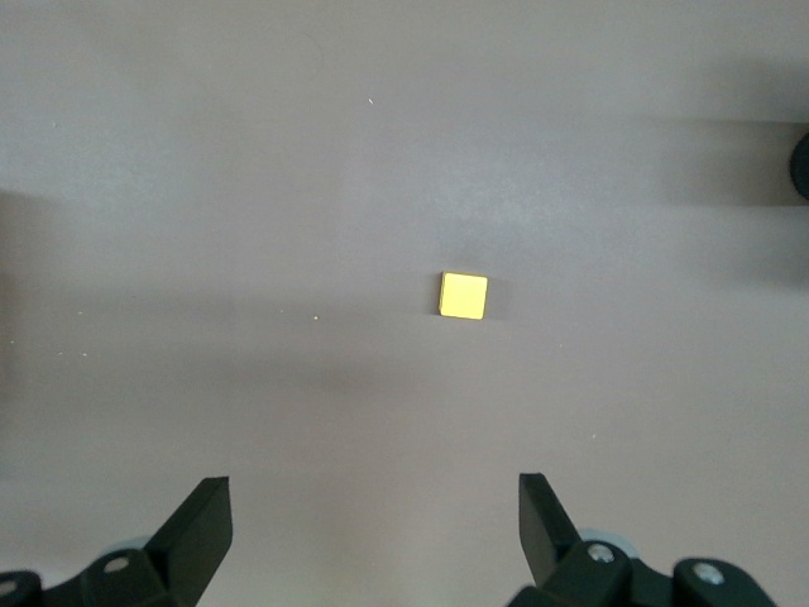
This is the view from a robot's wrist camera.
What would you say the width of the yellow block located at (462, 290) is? about 5.0 cm
